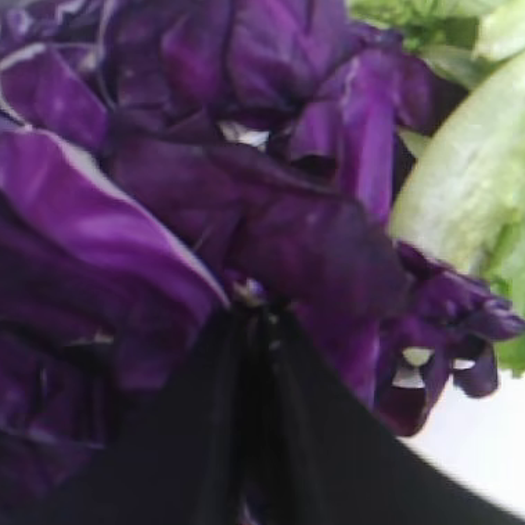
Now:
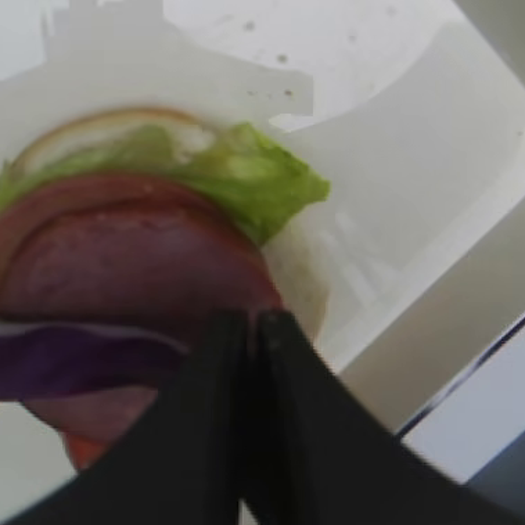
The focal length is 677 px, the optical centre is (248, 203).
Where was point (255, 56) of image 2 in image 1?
out of view
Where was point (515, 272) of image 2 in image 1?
out of view
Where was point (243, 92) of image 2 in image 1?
out of view
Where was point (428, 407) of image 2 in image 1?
out of view
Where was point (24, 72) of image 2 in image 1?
out of view
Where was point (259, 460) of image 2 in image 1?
on the gripper
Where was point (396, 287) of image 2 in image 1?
out of view
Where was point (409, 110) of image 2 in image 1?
out of view
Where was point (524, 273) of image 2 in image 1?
out of view
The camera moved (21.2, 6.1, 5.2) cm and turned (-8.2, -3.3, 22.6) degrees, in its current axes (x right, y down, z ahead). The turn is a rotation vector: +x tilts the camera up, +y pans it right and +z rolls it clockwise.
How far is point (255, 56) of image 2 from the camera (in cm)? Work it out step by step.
Same point in image 1: out of view, so can't triangulate
Estimated depth ≈ 16.2 cm
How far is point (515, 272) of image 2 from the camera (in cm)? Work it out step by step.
Same point in image 1: out of view, so can't triangulate
Estimated depth ≈ 18.3 cm
